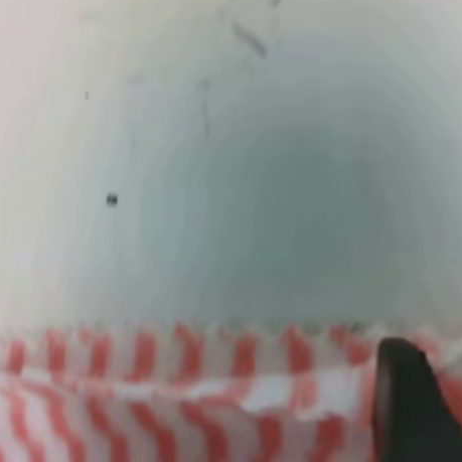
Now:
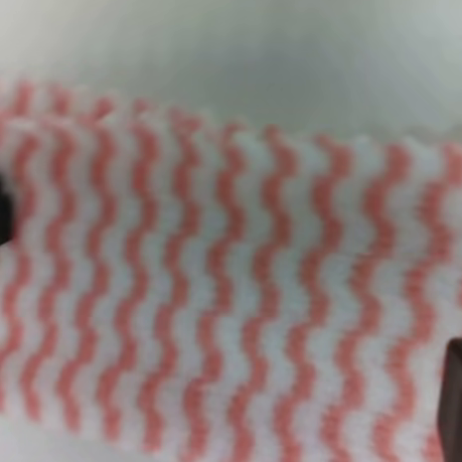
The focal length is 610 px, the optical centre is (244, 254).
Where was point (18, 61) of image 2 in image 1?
out of view
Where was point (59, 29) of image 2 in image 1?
out of view
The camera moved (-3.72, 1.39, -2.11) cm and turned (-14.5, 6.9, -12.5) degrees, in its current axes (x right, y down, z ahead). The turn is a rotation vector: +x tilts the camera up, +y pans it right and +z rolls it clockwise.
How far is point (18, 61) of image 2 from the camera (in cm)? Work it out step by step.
In image 1: out of view, so can't triangulate
Estimated depth: about 20.3 cm
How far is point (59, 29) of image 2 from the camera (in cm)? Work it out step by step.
In image 1: out of view, so can't triangulate
Estimated depth: about 19.9 cm
